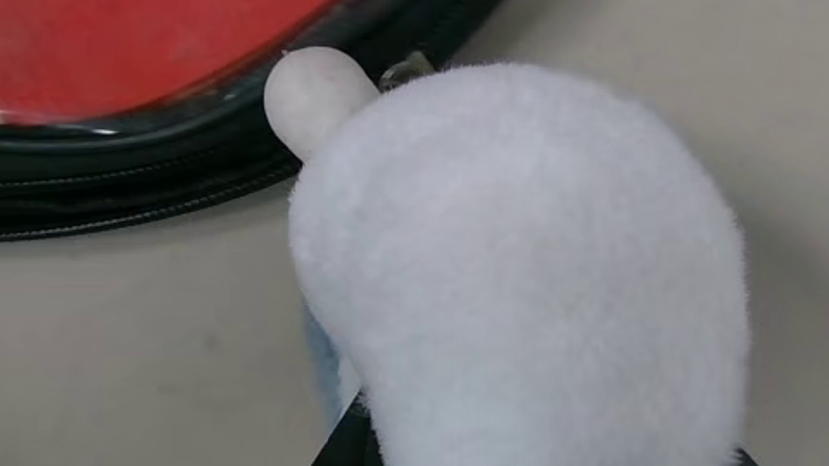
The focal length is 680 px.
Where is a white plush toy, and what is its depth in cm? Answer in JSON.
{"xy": [529, 375], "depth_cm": 5.7}
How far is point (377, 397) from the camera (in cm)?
6.6
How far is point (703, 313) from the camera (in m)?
0.062
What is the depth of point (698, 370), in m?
0.061
